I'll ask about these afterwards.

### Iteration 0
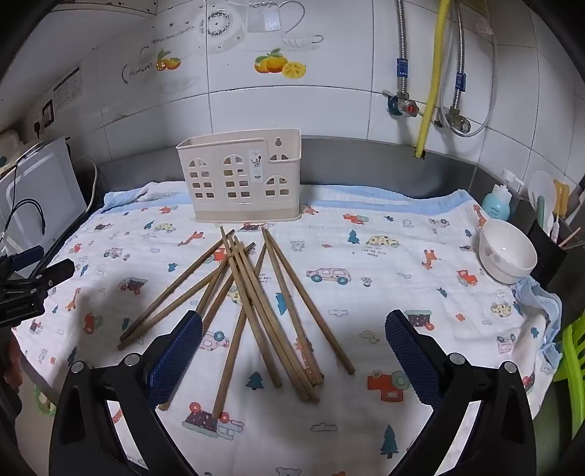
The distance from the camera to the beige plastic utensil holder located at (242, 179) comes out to 33 centimetres.

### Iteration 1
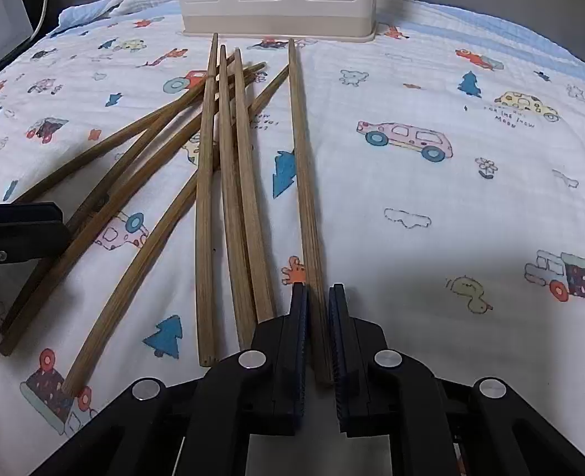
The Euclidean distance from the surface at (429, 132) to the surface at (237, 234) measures 12 centimetres.
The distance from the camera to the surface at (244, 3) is 25 centimetres.
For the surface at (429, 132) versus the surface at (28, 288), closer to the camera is the surface at (28, 288).

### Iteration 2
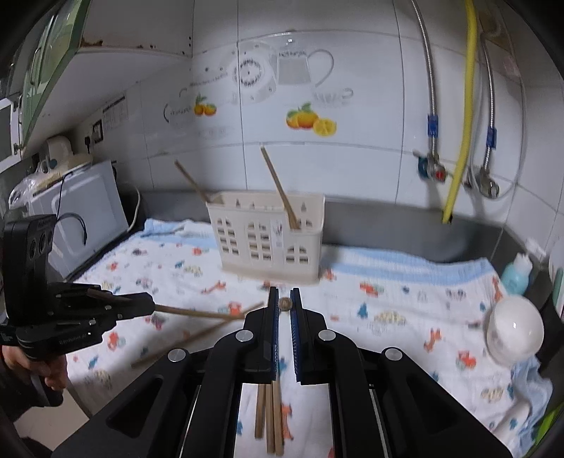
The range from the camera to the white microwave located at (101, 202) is 47 centimetres.
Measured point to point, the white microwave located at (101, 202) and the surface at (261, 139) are 50 centimetres apart.
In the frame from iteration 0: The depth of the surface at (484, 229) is 27 centimetres.
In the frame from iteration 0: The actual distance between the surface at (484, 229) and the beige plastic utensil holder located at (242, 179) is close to 41 centimetres.
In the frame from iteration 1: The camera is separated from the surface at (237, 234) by 15 centimetres.
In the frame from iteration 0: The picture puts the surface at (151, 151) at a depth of 42 centimetres.
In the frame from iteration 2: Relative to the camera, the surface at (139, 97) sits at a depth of 43 centimetres.
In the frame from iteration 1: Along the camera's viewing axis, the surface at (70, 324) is 13 centimetres out.
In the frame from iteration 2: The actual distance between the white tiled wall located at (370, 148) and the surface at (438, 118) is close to 15 centimetres.
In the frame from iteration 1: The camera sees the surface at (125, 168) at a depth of 18 centimetres.
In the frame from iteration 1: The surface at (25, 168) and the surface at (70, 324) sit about 15 centimetres from each other.
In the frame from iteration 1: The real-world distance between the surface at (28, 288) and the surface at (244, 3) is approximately 27 centimetres.
